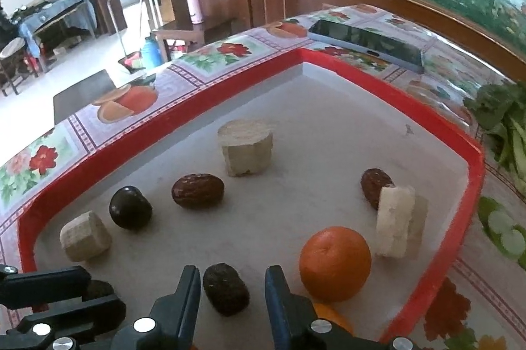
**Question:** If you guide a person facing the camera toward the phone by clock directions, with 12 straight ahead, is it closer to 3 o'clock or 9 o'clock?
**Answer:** 9 o'clock.

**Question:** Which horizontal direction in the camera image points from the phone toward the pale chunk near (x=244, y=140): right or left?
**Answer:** Left.

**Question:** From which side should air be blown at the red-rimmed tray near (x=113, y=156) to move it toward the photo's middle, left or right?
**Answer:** Left.

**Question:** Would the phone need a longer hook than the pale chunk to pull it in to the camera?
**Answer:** Yes.

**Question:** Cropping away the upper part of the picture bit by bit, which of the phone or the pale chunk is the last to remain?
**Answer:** The pale chunk.

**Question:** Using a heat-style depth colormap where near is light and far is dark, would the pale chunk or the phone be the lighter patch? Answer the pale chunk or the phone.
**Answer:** The pale chunk.

